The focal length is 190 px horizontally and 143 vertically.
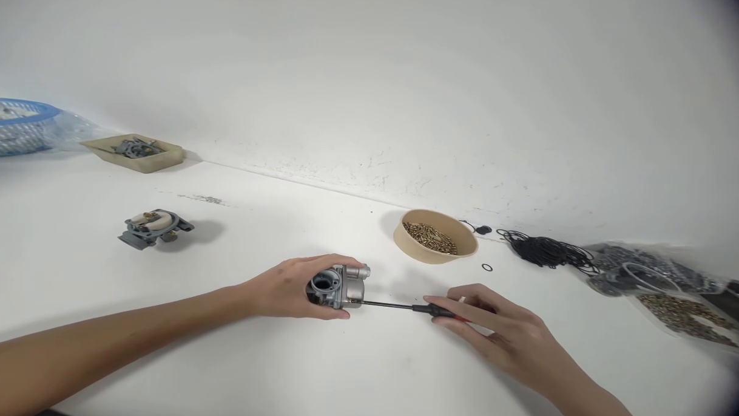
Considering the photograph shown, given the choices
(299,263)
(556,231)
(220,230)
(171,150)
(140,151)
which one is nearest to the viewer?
(299,263)

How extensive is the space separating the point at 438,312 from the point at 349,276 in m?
0.112

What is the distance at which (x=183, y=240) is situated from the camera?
26.0 cm

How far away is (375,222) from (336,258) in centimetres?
21.5

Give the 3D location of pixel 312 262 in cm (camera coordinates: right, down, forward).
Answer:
(-6.9, 8.8, 22.1)

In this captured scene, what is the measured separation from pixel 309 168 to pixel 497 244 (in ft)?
1.643

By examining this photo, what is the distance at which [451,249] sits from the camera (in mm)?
416

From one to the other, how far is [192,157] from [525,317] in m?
0.753

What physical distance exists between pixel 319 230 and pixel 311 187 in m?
0.195

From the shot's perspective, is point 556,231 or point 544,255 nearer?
point 544,255

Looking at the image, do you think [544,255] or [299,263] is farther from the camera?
[544,255]

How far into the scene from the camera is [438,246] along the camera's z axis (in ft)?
1.358

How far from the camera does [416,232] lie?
0.435 meters

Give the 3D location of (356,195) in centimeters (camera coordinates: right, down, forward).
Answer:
(-3.8, -4.5, 50.8)

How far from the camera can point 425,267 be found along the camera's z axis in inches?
14.78

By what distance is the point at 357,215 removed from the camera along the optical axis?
44.3 centimetres

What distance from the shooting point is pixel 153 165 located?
355mm

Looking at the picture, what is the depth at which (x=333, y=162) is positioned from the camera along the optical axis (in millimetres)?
440

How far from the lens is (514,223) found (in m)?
0.542

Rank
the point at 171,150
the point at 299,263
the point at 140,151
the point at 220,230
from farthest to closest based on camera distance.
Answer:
the point at 171,150 > the point at 140,151 > the point at 220,230 > the point at 299,263

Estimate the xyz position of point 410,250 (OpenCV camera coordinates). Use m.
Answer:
(0.069, 0.099, 0.355)

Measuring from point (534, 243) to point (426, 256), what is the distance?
0.884 feet

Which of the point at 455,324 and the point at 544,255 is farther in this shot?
the point at 544,255
